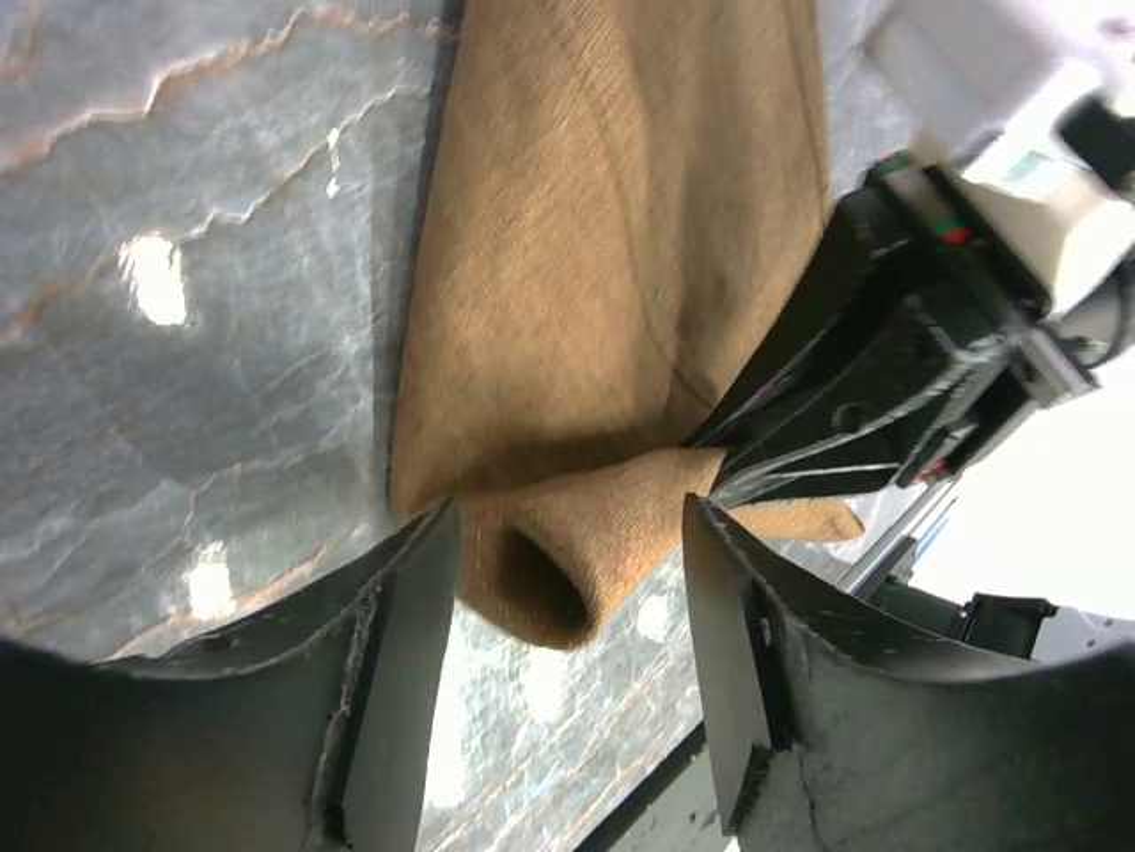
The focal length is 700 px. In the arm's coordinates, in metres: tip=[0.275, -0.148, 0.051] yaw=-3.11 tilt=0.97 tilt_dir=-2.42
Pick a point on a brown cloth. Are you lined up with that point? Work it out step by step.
Brown cloth: at (628, 212)
Where the gripper would land if lowered vertically: (449, 469)
Offset right in the image: about 0.073 m
Offset up in the image: about 0.060 m
Image right, in the arm's axes = (cos(yaw), sin(yaw)) = (cos(-3.11), sin(-3.11)) = (-1.000, -0.032)
Image up, in the arm's axes = (-sin(yaw), cos(yaw)) = (0.032, -1.000)
Move = offset right * image right + offset up * image up = 0.073 * (-1.000, -0.032) + 0.060 * (0.032, -1.000) = (-0.071, -0.062) m
New position = tip + move = (0.275, -0.148) + (-0.071, -0.062) = (0.204, -0.210) m
Distance to move = sqrt((-0.071)^2 + (-0.062)^2) = 0.094 m
Lined up (within 0.02 m)? 0.094 >= 0.02, so no
